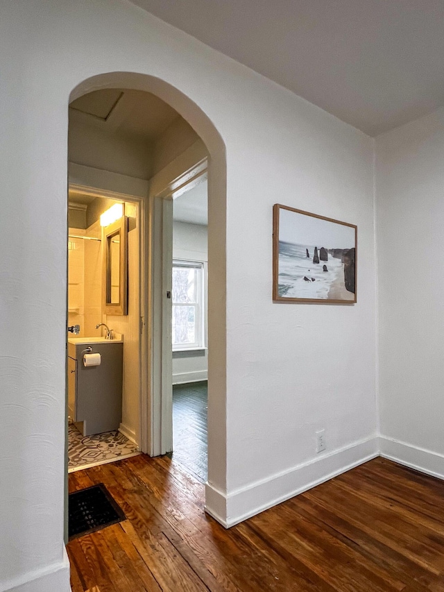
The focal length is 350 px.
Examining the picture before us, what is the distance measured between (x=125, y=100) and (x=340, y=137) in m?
1.49

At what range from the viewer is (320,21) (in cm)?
163

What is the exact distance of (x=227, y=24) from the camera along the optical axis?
165 centimetres

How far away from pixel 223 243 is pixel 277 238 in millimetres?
355

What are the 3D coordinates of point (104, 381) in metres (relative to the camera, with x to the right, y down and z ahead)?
(-1.05, 0.76, 3.11)

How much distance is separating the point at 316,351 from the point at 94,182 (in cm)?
197

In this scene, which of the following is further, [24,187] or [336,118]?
[336,118]

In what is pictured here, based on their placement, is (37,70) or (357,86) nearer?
(37,70)

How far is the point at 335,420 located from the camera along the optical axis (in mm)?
2328

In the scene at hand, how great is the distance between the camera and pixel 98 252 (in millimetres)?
3846

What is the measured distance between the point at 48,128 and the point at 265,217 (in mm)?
1141

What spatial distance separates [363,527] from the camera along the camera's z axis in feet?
5.71

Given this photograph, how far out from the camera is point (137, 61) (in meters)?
1.57

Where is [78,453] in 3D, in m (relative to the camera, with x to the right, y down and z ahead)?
(-1.11, 1.21, 2.68)

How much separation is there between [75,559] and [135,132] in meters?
2.65

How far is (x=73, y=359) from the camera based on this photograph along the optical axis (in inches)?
121

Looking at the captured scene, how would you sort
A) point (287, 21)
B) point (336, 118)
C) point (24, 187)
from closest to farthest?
1. point (24, 187)
2. point (287, 21)
3. point (336, 118)

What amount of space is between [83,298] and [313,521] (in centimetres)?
351

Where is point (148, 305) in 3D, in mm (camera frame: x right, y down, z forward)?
(-579, 71, 2721)

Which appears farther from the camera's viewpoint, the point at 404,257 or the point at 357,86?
the point at 404,257

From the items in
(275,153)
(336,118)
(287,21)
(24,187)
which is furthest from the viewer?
(336,118)

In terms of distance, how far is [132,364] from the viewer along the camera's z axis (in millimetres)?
2977

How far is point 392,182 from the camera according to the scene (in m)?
2.63
